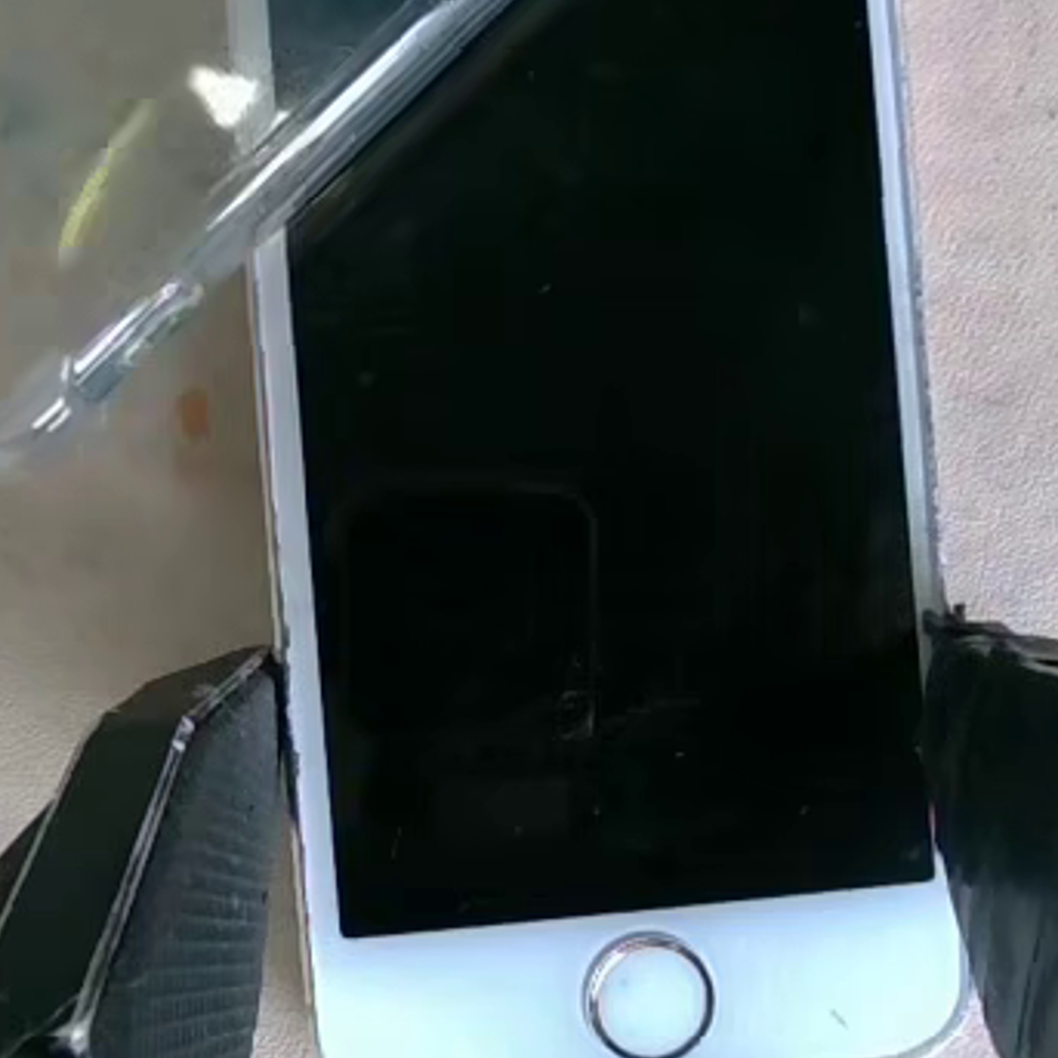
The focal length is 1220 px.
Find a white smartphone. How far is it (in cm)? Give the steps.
Pixel: (596, 424)
Edges: (272, 504), (924, 454)
Apparent size = √((924 − 272)² + (504 − 454)²) = 654 px
Actual size ≈ 5.3 cm
Depth = focal length × actual size ÷ apparent size = 1220 × 5.3 ÷ 654 = 9.9 cm
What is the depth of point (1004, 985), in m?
0.087
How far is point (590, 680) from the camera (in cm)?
9.7
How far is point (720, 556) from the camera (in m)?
0.098
